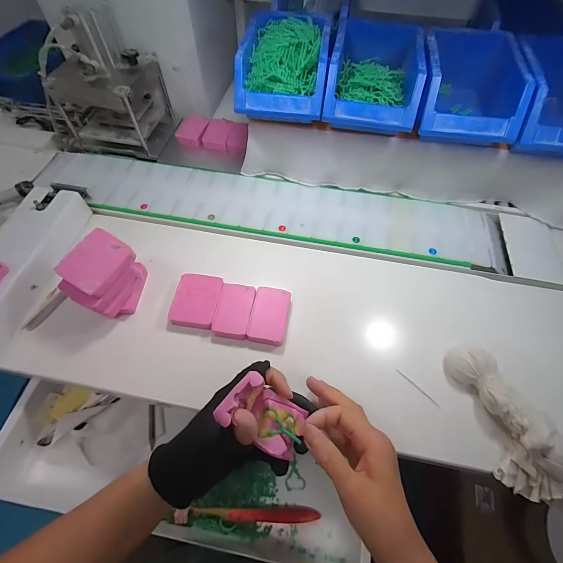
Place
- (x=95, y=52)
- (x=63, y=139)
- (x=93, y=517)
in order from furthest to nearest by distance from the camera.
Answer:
1. (x=63, y=139)
2. (x=95, y=52)
3. (x=93, y=517)

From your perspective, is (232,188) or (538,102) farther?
(232,188)

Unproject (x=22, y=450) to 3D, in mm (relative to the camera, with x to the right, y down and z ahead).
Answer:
(-334, 218, 392)

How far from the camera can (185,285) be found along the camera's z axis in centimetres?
40.6

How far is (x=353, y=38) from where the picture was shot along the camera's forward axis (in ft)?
1.590

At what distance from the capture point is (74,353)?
1.241 feet

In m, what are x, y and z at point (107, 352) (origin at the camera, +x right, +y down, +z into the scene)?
(-0.218, 0.089, 0.381)

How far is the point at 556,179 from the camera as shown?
18.21 inches

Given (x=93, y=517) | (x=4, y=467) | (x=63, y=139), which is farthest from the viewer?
(x=63, y=139)

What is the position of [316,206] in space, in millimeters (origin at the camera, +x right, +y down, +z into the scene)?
(57, -124, 502)

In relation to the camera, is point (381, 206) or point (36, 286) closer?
point (36, 286)

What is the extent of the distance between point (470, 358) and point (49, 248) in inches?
22.07

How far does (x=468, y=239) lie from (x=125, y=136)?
24.30 inches

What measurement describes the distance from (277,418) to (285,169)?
400mm

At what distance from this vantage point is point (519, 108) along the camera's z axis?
1.261 ft

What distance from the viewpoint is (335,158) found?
488 millimetres

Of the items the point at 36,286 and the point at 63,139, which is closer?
the point at 36,286

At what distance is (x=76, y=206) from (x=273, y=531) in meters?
0.528

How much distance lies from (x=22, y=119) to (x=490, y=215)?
0.936 m

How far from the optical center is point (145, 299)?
420 mm

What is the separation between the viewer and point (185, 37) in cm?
53.9

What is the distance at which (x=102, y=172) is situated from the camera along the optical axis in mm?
524

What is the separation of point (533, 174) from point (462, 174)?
0.335 feet
